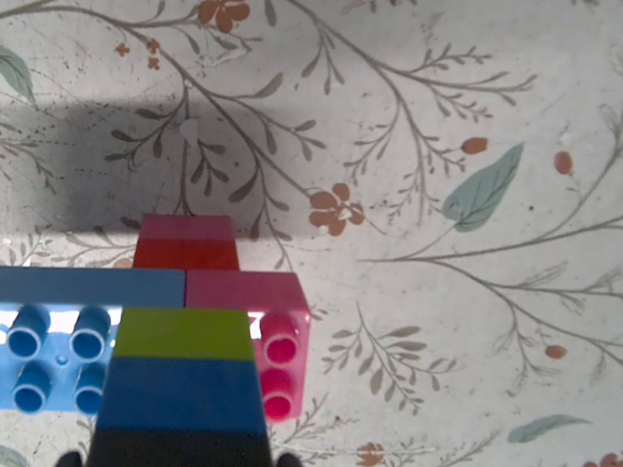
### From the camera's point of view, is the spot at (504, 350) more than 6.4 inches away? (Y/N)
Y

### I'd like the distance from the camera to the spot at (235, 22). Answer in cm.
15.7 centimetres

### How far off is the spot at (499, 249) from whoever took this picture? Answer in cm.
20.7 centimetres

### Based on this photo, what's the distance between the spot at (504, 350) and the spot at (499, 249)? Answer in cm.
4.1 centimetres

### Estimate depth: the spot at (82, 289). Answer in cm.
12.5 centimetres

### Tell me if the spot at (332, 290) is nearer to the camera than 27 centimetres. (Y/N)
Y

